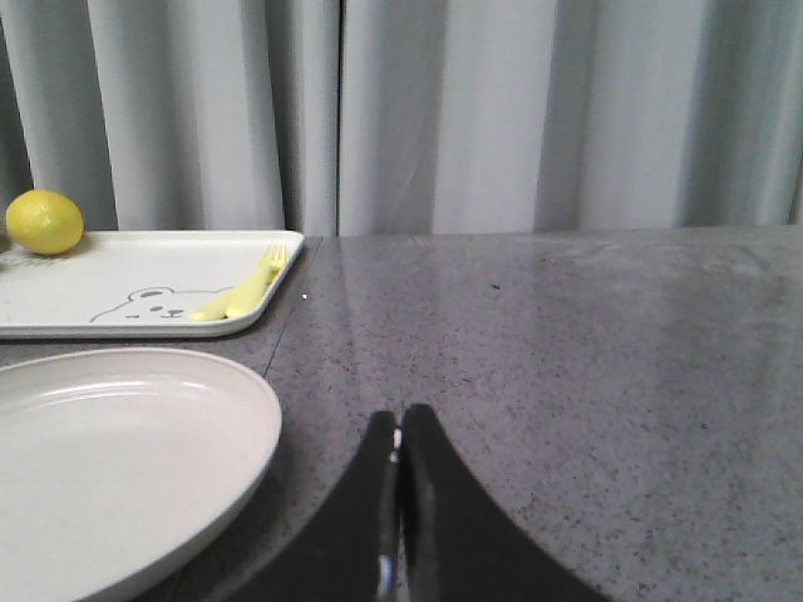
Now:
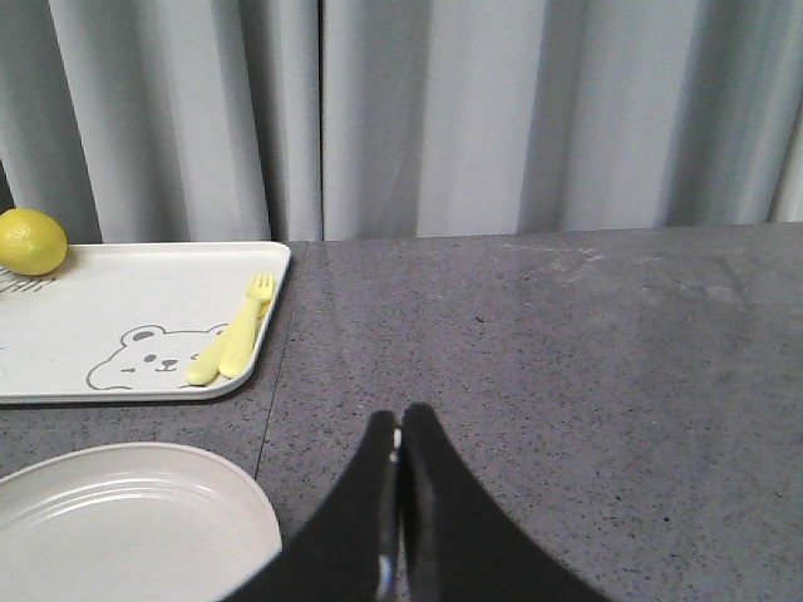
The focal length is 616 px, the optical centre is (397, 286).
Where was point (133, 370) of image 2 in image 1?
[138, 316]
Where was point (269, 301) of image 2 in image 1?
[279, 270]
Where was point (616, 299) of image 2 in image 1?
[637, 274]
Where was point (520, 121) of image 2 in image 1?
[533, 115]
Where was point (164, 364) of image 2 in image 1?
[171, 312]
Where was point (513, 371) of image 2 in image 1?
[531, 322]
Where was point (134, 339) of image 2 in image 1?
[142, 296]
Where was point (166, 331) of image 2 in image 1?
[174, 291]
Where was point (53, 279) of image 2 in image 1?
[66, 257]
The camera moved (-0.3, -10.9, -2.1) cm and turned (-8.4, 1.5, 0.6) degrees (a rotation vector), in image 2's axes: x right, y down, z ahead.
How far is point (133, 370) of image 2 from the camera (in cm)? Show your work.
Same point in image 1: (138, 316)
Lens distortion: small
With the camera's turn undone = (138, 316) rotated by (8.4, -1.5, -0.6) degrees = (118, 228)
Shift in y = 228 - 370 = -142 px
Pixels from centre = 228 - 286 = -58 px
Depth = (focal length * move down - pixels from centre * move ahead) / shift = (616 * (-10.9) - (-58) * (-2.1)) / (-142) = (-6714.4 - 121.8) / (-142) = -6836.2 / (-142) = 48.1 cm
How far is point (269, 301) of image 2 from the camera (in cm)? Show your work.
Same point in image 1: (279, 270)
Lens distortion: small
With the camera's turn undone = (279, 270) rotated by (8.4, -1.5, -0.6) degrees = (260, 180)
Shift in y = 180 - 301 = -121 px
Pixels from centre = 180 - 286 = -106 px
Depth = (focal length * move down - pixels from centre * move ahead) / shift = (616 * (-10.9) - (-106) * (-2.1)) / (-121) = (-6714.4 - 222.6) / (-121) = -6937 / (-121) = 57.3 cm
